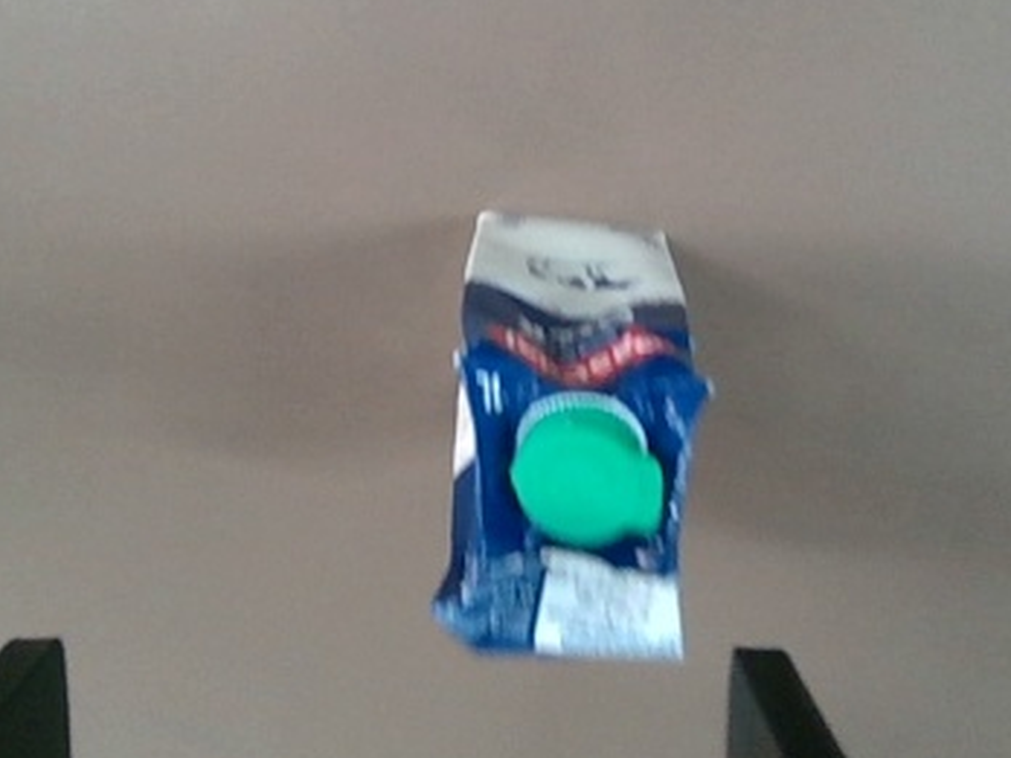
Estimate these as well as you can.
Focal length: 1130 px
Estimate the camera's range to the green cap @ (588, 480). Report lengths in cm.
26.5 cm

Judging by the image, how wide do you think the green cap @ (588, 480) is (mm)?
35 mm

